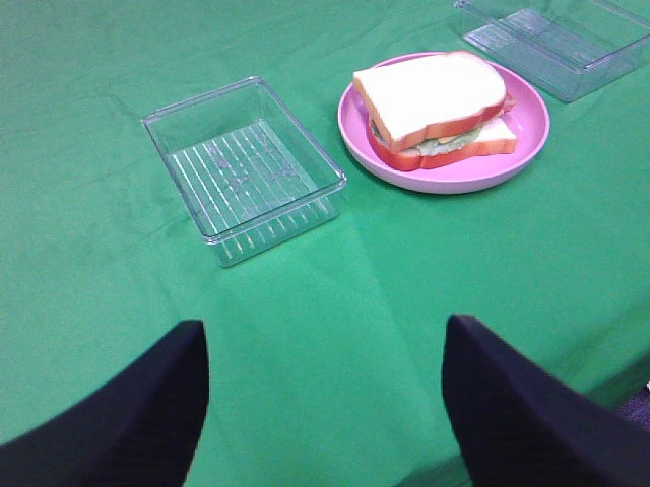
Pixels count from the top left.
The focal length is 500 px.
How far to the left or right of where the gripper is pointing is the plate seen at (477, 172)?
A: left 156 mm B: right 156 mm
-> B
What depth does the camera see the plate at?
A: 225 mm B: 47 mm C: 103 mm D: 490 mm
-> D
